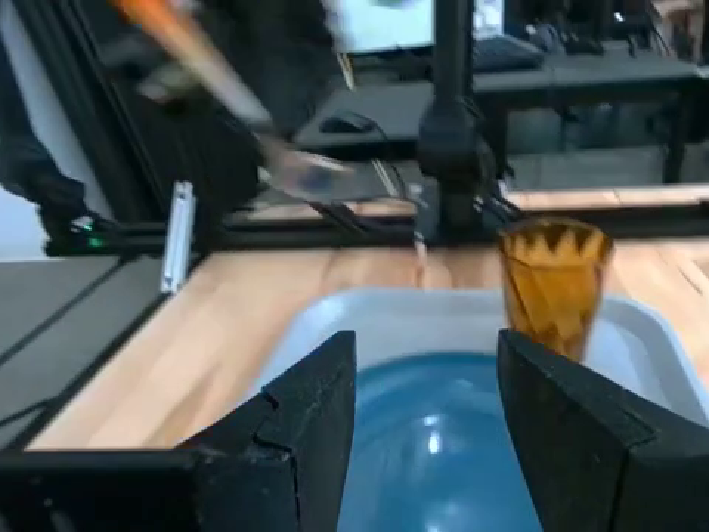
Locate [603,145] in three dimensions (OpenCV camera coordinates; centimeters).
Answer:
(174.6, -84.4, 321.8)

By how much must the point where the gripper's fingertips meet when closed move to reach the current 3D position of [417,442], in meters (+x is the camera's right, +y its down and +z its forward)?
(0.027, 0.107, 0.229)

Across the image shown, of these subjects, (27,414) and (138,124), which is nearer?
(27,414)

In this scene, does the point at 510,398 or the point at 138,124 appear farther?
the point at 138,124

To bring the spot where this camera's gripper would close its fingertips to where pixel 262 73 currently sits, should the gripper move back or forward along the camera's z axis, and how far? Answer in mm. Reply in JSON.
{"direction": "forward", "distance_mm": 126}

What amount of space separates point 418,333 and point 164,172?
8.513 feet

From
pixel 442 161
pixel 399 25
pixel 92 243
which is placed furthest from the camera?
pixel 399 25

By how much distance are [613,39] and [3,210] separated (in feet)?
9.734

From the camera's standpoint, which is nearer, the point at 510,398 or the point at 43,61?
the point at 510,398

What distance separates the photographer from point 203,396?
43.7 cm

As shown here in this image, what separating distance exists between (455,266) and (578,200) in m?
0.255

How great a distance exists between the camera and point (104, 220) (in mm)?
779

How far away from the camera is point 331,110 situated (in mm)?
1114

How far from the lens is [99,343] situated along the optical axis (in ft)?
1.756

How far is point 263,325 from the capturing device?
524 millimetres

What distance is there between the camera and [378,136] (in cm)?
93.2

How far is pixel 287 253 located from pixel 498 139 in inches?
20.91

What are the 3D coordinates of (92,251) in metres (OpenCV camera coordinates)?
(-0.397, -0.021, 0.753)

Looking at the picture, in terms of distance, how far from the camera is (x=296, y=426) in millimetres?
63

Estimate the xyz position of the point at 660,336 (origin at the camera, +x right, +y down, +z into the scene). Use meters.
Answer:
(0.258, 0.059, 0.382)

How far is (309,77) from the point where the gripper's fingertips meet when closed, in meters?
0.198

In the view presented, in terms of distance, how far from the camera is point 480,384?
35.2 centimetres

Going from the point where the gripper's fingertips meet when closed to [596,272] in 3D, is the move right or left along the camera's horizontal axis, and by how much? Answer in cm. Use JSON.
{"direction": "right", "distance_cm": 15.8}

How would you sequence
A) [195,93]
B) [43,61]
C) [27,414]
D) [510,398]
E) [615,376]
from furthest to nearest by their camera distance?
1. [43,61]
2. [27,414]
3. [615,376]
4. [195,93]
5. [510,398]

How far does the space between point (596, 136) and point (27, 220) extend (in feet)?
11.654

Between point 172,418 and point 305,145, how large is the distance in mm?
663

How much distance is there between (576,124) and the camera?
324.4 centimetres
